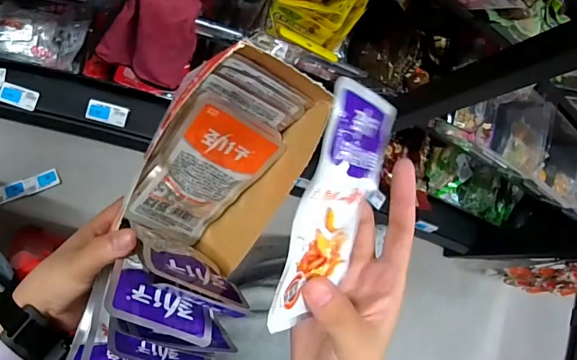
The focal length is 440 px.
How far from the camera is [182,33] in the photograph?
49.2 cm

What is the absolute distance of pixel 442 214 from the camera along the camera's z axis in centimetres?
119.9

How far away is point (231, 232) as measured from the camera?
34.6 centimetres

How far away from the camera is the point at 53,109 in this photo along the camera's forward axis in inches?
30.15

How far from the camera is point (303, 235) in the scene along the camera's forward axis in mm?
212

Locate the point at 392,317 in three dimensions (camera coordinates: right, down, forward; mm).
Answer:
(69, 82, 263)

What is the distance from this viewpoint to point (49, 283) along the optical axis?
0.267 meters

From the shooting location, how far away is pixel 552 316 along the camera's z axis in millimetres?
1999

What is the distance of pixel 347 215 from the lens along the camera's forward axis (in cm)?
23.7

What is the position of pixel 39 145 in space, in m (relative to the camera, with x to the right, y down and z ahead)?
(-0.549, -0.090, 0.872)

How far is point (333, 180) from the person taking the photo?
213mm
